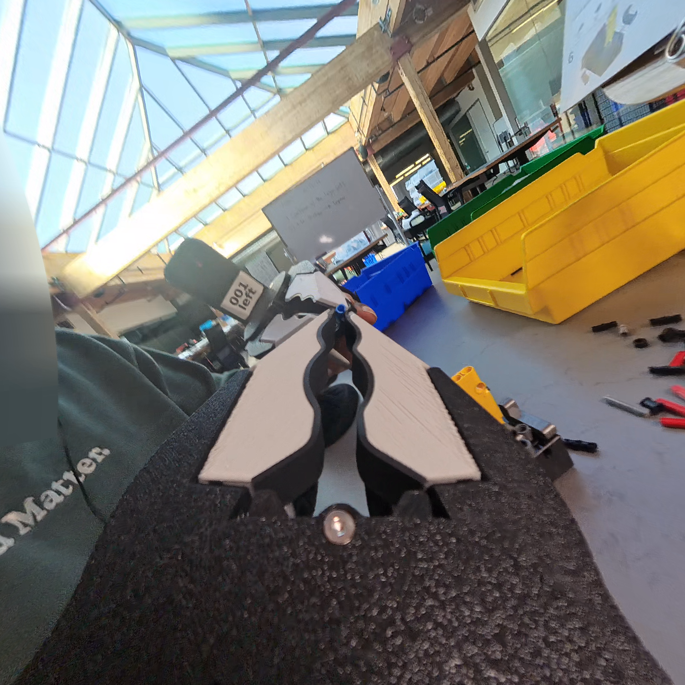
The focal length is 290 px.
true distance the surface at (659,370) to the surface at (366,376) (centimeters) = 21
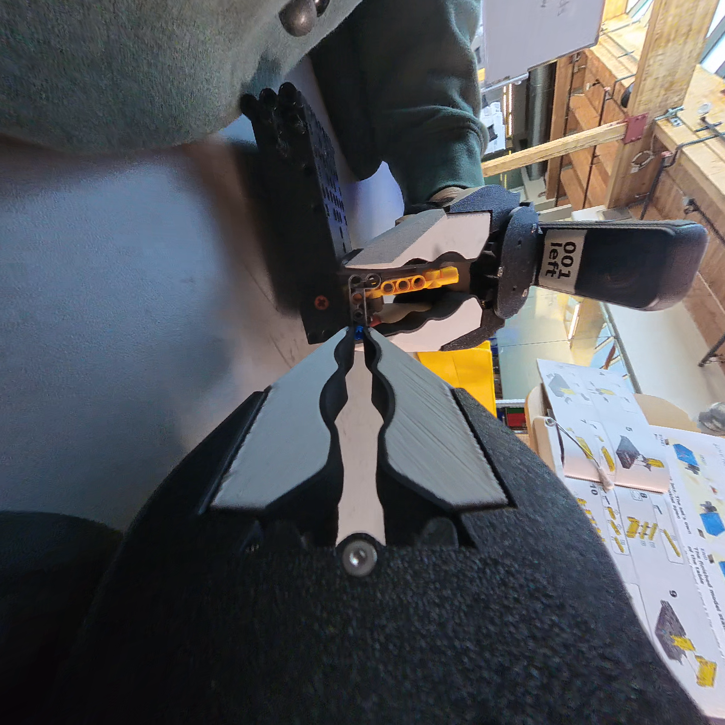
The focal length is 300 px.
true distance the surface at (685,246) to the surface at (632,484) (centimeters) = 34
